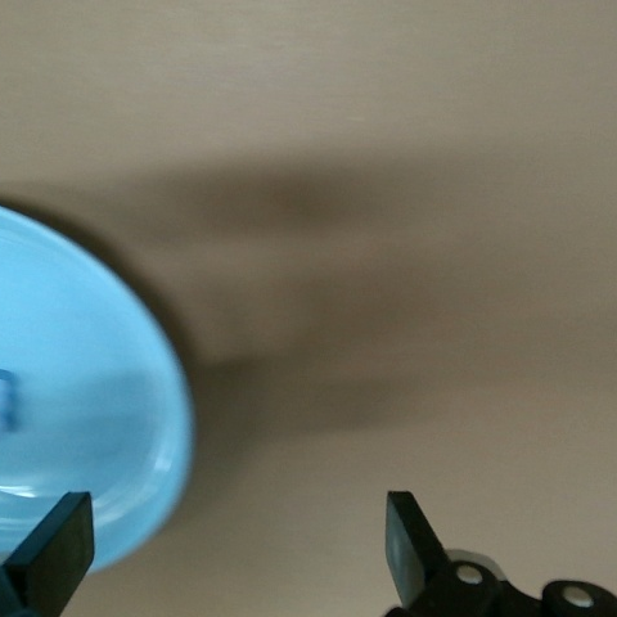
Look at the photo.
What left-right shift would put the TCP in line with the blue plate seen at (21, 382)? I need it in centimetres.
10.8 left
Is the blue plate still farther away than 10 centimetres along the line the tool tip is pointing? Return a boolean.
false
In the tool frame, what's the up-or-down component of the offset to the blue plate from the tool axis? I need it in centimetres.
2.4 up
